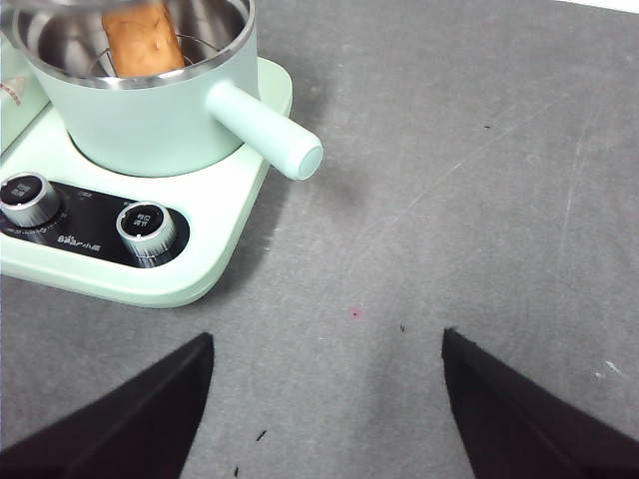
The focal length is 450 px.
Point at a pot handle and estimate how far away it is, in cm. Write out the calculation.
Pixel: (287, 145)
Edge pixels: (208, 94), (317, 167)
Size in pixels = √((317 − 208)² + (167 − 94)²) = 131 px
Physical size ≈ 8.8 cm
Depth = focal length × physical size / size in pixels = 450 × 8.8 / 131 = 30.2 cm
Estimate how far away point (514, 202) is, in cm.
42.0
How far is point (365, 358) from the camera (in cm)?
32.9
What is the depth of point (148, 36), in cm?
31.0
